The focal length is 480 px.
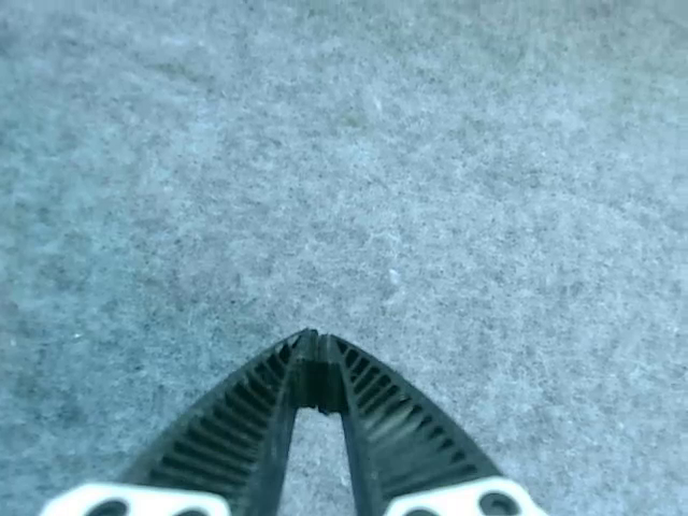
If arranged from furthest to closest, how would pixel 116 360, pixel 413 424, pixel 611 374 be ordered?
1. pixel 611 374
2. pixel 116 360
3. pixel 413 424

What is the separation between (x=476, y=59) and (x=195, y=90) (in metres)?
0.112

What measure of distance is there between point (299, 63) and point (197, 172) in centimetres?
5.8

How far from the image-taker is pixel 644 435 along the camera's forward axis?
166 mm

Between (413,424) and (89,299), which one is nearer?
(413,424)

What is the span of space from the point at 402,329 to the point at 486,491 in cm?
8.5

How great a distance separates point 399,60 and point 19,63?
0.441ft

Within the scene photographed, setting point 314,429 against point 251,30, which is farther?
point 251,30

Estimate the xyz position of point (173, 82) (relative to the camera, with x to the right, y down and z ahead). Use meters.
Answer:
(-0.065, -0.062, 0.172)

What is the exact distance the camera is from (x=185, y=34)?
0.585 ft

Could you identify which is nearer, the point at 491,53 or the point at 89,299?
the point at 89,299

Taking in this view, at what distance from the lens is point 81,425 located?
13.5 centimetres

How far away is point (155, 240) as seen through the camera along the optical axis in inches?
6.08

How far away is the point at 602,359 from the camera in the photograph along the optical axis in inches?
6.75

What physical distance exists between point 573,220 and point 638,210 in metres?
0.030

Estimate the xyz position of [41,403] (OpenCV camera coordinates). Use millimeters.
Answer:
(-88, 40, 135)

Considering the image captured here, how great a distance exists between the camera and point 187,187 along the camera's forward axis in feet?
0.529

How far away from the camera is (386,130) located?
182 mm

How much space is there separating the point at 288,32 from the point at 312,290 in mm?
102

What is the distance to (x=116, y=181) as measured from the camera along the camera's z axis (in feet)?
0.517

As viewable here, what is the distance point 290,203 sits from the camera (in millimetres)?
166

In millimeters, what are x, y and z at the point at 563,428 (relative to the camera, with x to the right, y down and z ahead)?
(68, 56, 162)

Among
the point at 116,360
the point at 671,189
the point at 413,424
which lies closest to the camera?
the point at 413,424
